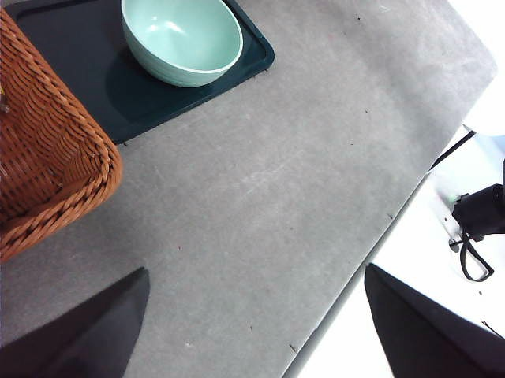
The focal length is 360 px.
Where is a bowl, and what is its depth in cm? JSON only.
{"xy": [186, 42], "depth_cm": 41.3}
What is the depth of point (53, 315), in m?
0.263
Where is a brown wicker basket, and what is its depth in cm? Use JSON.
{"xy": [61, 167], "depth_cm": 28.6}
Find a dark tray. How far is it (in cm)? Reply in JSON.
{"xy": [76, 33], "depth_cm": 35.6}
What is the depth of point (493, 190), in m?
0.481
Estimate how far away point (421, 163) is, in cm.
53.6
